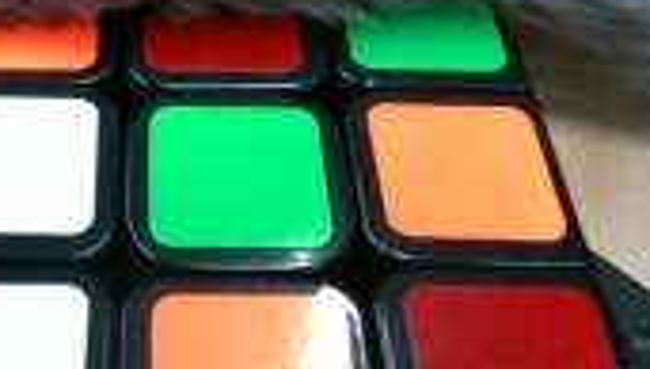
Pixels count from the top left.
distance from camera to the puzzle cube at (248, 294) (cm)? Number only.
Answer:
7.2
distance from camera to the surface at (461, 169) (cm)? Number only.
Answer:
8.3
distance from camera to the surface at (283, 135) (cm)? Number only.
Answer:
8.3
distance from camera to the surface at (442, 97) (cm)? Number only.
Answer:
8.8
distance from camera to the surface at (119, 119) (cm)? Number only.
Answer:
8.2
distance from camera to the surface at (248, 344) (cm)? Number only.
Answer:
6.9
